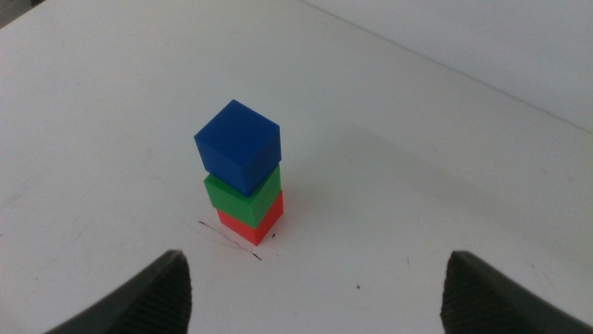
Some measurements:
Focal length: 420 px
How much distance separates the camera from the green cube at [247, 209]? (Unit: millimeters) About 382 millimeters.
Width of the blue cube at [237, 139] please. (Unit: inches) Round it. It's about 3 inches across.
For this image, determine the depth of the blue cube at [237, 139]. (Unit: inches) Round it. Close to 14 inches.
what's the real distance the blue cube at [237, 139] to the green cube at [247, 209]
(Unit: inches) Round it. My estimate is 3 inches.
